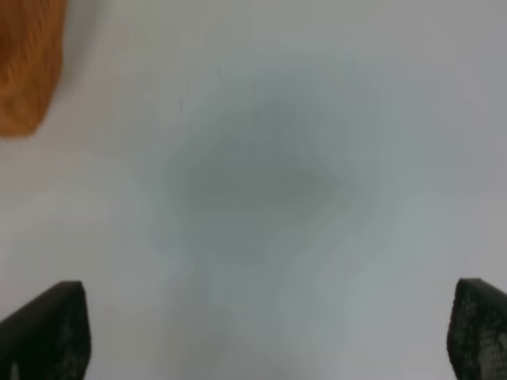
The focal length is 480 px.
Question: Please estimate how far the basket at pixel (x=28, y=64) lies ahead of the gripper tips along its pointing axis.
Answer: Approximately 30.3 centimetres.

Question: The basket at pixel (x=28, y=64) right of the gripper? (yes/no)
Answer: No.

